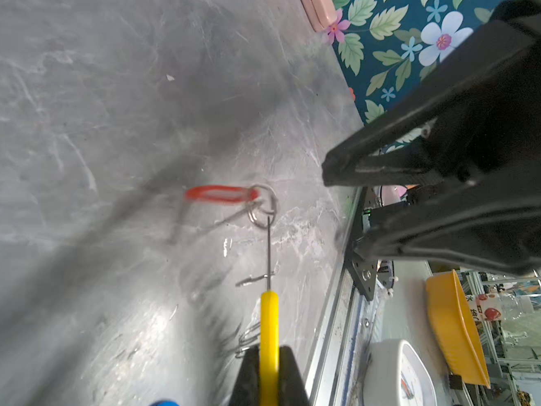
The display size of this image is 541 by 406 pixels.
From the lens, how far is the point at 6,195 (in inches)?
4.16

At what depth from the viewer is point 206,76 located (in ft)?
0.71

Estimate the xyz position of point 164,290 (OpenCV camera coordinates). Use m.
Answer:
(-0.057, 0.044, 0.147)

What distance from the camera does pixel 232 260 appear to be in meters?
0.19

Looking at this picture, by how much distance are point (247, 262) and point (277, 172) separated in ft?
0.32

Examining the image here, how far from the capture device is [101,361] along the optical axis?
0.384ft

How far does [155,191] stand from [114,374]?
85 millimetres

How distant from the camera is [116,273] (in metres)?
0.13

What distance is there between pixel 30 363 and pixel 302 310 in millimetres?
189

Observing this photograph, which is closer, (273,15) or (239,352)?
(239,352)

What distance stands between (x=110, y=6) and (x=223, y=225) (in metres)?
0.14

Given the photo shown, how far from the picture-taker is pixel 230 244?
193 millimetres

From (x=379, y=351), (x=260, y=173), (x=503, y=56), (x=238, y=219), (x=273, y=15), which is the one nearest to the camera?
(x=503, y=56)

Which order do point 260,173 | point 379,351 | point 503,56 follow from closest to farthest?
point 503,56
point 260,173
point 379,351

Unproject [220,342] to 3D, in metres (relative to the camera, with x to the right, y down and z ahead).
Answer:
(-0.031, 0.080, 0.167)

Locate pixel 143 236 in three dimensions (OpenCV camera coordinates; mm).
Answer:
(-67, 17, 145)

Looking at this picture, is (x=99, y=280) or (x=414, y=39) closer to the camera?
(x=99, y=280)

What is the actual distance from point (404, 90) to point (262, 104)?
17.65 inches

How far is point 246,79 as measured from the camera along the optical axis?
26.0 centimetres

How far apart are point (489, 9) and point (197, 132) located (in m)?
0.58

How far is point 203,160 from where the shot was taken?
192mm

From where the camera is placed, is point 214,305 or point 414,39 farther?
point 414,39

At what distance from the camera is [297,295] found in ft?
0.80
